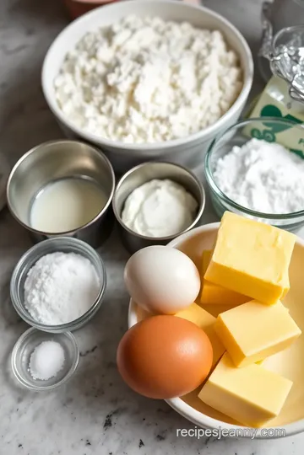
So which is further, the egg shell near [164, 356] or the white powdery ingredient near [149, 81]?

white powdery ingredient

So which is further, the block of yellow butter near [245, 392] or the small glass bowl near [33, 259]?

small glass bowl

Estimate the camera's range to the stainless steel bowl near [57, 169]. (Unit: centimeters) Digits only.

60

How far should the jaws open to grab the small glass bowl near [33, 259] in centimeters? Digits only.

6

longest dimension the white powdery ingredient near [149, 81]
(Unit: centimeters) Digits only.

13

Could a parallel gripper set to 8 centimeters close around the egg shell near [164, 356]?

Yes.

